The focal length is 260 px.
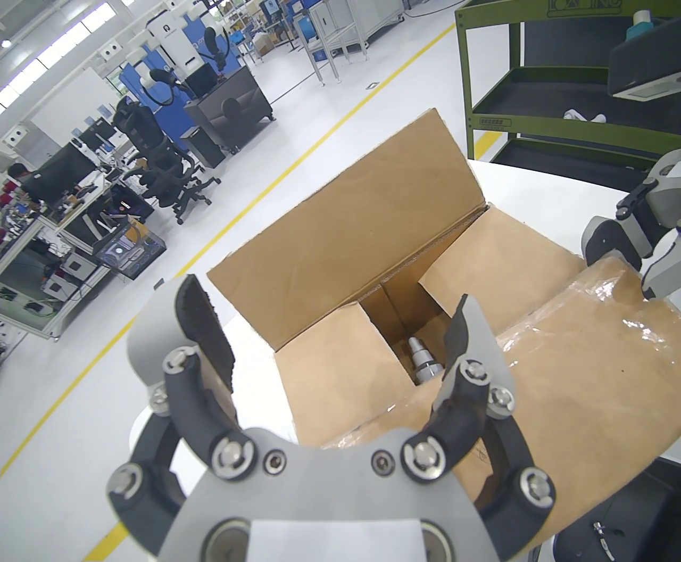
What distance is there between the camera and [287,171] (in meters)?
2.426

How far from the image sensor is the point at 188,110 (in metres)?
3.261

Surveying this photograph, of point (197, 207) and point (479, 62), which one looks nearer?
point (479, 62)

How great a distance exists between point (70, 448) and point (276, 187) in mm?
2506

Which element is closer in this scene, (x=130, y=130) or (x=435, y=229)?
(x=435, y=229)

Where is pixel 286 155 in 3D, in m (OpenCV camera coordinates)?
(-0.467, -1.346, 2.634)

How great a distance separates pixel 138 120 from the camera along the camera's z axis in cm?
229.5

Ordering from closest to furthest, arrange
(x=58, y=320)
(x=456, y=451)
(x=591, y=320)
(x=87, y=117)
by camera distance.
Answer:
(x=456, y=451) → (x=591, y=320) → (x=58, y=320) → (x=87, y=117)

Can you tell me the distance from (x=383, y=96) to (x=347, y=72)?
133.5 cm

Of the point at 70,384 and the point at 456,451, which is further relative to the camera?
the point at 70,384

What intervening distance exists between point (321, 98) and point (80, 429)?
404.5cm

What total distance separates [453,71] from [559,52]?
5.603ft

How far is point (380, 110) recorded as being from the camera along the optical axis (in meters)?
2.318

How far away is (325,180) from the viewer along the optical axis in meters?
2.027

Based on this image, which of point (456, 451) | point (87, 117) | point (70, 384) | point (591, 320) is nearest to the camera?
point (456, 451)

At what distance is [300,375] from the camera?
0.268 meters

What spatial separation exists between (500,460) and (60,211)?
3.773 meters

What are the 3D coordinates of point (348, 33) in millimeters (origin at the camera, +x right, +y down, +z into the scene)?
(242, -3496, 3347)

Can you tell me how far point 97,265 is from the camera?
2.664 metres

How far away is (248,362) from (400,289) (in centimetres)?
36.4

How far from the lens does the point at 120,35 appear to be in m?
3.703

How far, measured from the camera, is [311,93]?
3.430 metres

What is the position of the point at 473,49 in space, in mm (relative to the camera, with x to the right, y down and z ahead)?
(1377, -2275, 2282)
